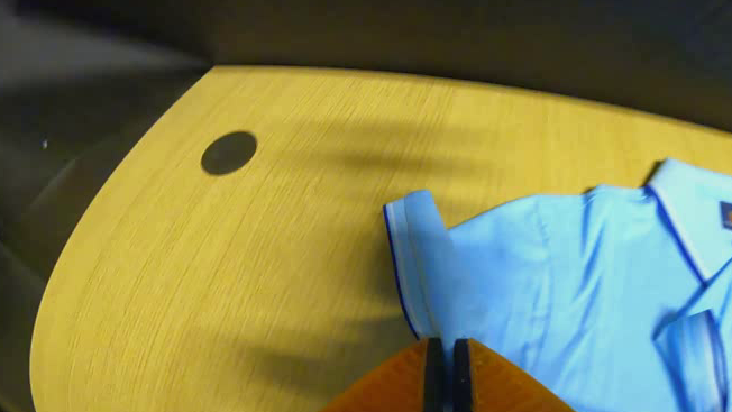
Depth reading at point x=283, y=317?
201 millimeters
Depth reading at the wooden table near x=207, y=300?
215 millimeters
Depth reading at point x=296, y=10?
248 millimeters
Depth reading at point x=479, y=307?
178 millimeters
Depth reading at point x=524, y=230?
208 millimeters
